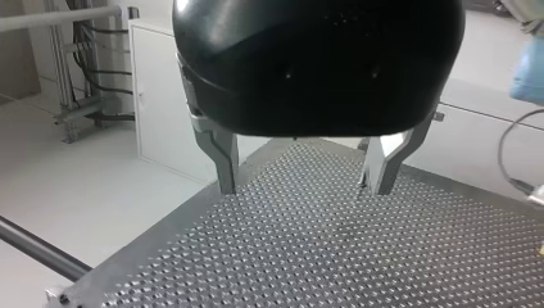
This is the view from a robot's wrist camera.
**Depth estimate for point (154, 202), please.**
1.8 m.

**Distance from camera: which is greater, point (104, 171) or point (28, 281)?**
Point (104, 171).

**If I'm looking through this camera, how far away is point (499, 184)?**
1.3 m.

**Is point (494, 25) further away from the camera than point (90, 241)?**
No.

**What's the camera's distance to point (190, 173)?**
2.0 m.

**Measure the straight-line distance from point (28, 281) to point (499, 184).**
1.6 m.

